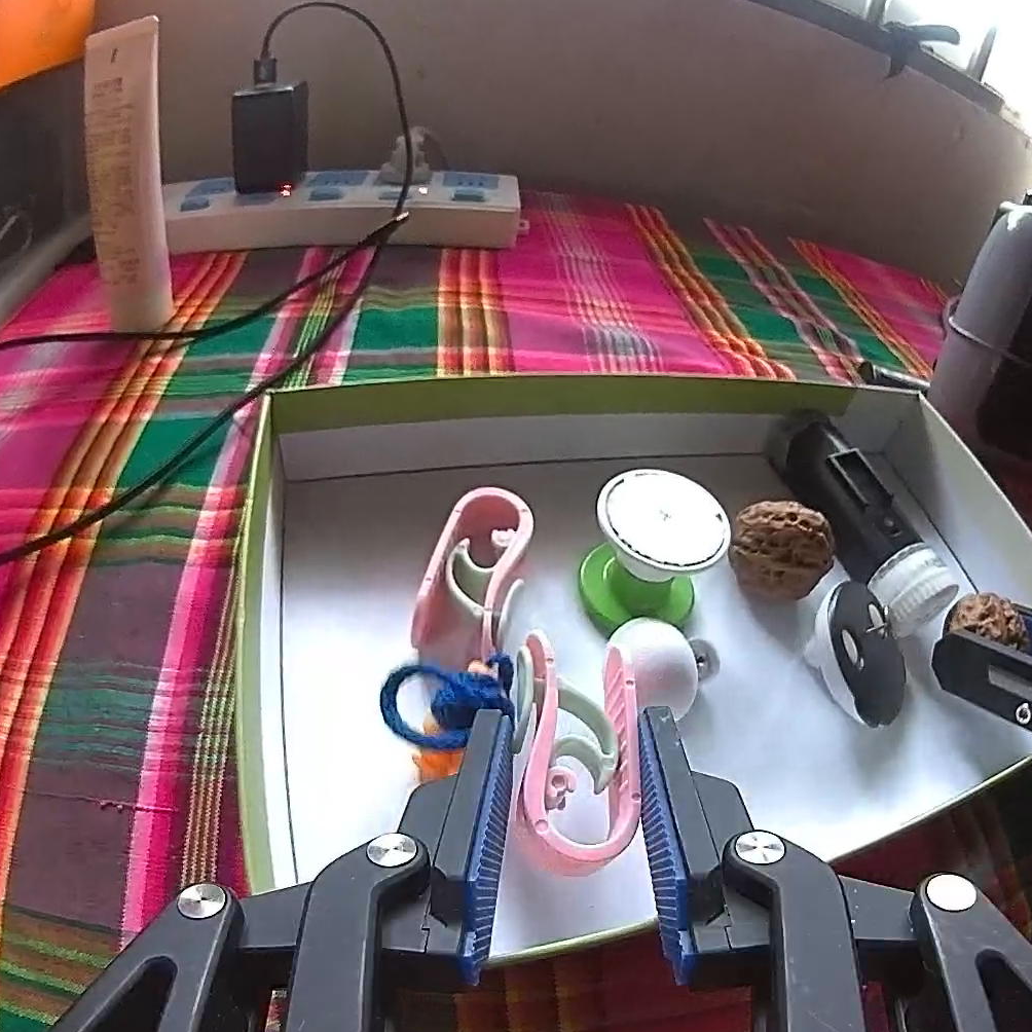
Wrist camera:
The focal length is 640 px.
With respect to the pink clip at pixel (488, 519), the power strip is positioned to the left in the frame.
Pushing the tray at pixel (357, 473) to the power strip moves it, in depth from the camera, farther
toward the power strip, the camera-relative depth direction for the pink clip: farther
Considering only the image's vertical axis, the way the power strip lies from the pink clip is up.
The way the power strip must go, vertically in the frame, to land at the tray at pixel (357, 473) is down.
